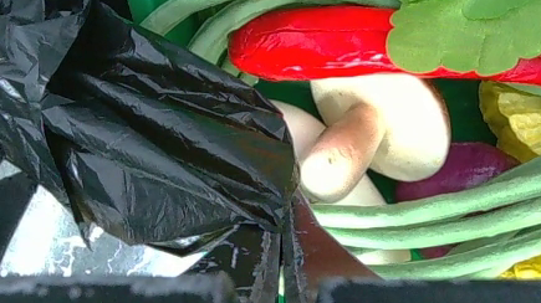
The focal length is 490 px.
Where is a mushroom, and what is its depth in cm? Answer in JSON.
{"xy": [387, 121], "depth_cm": 22.9}
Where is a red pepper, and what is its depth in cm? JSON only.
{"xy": [331, 41], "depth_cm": 20.2}
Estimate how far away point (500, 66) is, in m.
0.173
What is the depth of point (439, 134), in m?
0.219
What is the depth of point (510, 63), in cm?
17.2
